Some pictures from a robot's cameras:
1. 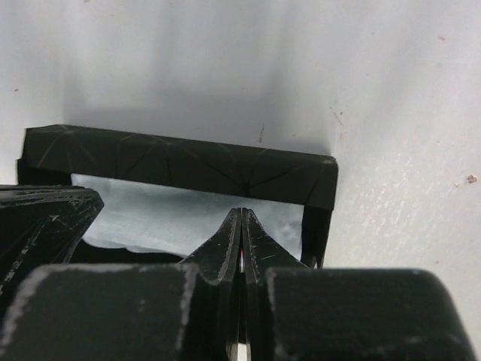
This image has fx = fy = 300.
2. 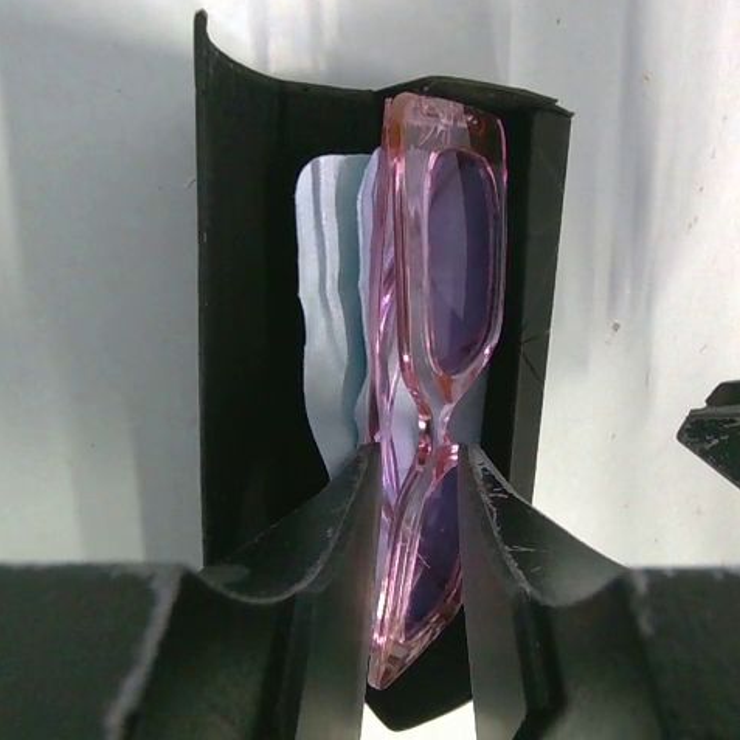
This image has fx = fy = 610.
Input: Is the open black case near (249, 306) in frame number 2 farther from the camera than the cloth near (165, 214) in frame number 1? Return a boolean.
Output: False
